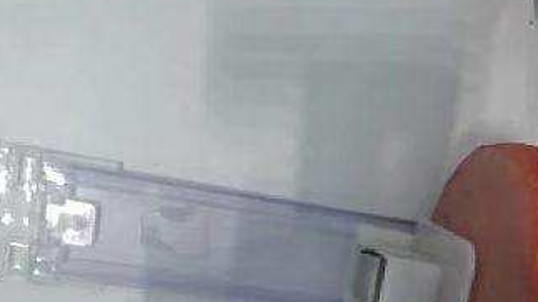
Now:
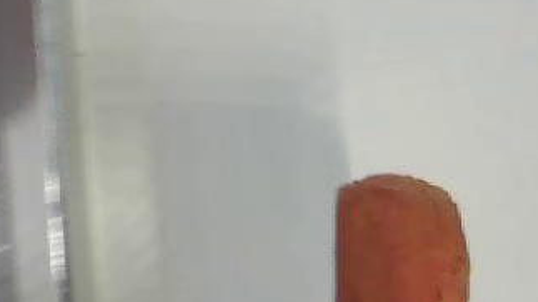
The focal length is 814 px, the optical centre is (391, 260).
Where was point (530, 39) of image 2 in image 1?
out of view
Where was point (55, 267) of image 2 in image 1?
out of view
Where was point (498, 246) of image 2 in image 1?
out of view
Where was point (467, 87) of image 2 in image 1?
out of view
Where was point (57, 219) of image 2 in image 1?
out of view
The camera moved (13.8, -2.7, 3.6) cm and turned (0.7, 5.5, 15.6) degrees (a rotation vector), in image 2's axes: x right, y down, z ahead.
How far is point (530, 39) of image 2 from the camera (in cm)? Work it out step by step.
In image 1: out of view, so can't triangulate
Depth ≈ 28.7 cm
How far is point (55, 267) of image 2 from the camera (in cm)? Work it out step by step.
In image 1: out of view, so can't triangulate
Depth ≈ 24.4 cm
